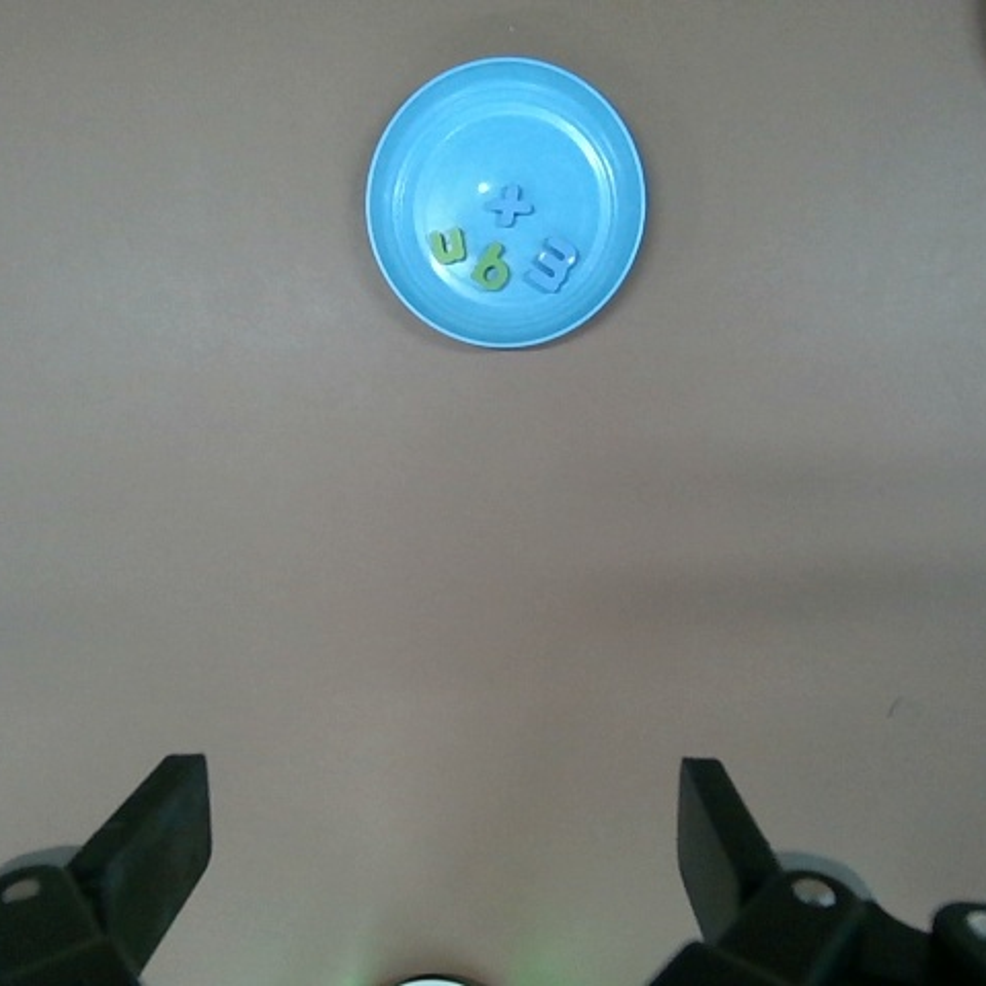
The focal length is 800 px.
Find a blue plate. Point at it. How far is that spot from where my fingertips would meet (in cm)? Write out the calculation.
Where the fingertips would meet: at (443, 802), depth: about 16.4 cm
Blue plate: at (446, 153), depth: about 57.8 cm
Forward = object depth - fingertip depth = 57.8 - 16.4 = 41.4 cm
Right of the fingertips: about -2.4 cm
Down from the fingertips: about -31.6 cm
Total distance = sqrt(forward^2 + right^2 + down^2) = sqrt(41.4^2 + (-2.4)^2 + (-31.6)^2) = 52.1 cm
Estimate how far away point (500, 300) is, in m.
0.594
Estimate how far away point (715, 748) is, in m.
0.652
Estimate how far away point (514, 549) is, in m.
0.630
